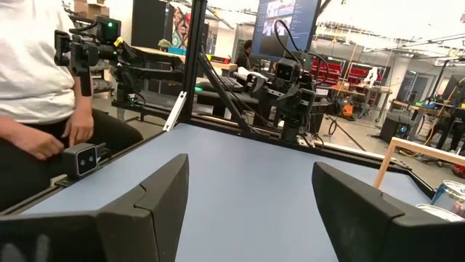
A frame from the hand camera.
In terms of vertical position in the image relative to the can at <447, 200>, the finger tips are further up.
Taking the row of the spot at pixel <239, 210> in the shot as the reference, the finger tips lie above it.
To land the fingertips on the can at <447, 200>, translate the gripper 25.8 cm to the right, 12.9 cm down and 15.3 cm forward.
